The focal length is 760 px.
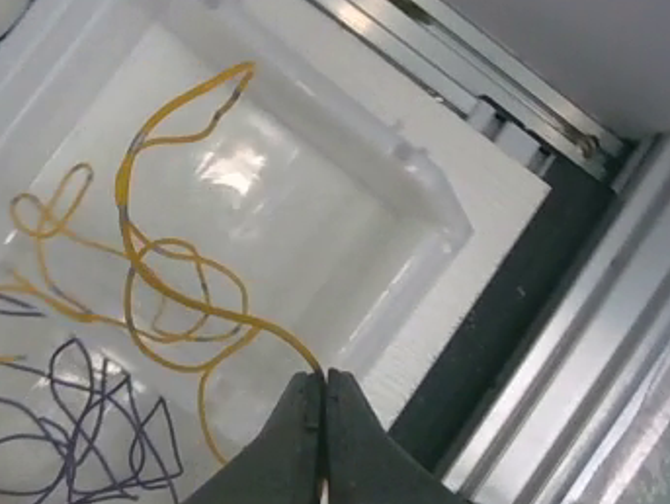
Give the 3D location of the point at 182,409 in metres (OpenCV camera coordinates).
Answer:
(-0.071, 0.073, 0.349)

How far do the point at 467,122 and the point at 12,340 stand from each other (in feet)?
0.794

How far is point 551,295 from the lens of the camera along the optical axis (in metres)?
0.398

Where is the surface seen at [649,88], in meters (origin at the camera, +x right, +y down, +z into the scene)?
(0.148, -0.076, 0.363)

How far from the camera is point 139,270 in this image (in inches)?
13.46

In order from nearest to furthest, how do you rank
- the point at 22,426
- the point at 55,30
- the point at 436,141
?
the point at 55,30 < the point at 22,426 < the point at 436,141

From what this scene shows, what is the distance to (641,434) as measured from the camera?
394mm

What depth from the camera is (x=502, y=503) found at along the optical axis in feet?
1.268

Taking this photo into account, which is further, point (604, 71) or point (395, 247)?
point (604, 71)

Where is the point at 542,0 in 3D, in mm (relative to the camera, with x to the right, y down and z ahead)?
(93, -113, 349)

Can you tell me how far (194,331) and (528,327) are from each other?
0.173 metres

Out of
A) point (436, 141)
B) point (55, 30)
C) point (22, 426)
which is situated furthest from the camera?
point (436, 141)

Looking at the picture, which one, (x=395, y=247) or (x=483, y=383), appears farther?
(x=483, y=383)

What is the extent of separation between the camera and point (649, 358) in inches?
15.49

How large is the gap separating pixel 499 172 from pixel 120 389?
20.8 cm

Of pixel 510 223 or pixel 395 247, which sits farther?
pixel 510 223

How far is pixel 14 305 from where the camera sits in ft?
1.104

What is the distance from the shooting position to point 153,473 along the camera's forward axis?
350mm

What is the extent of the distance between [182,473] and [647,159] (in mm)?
283

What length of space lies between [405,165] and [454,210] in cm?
3.7

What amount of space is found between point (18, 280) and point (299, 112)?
128 mm

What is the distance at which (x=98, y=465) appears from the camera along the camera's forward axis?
34.7cm

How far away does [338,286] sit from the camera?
14.12 inches
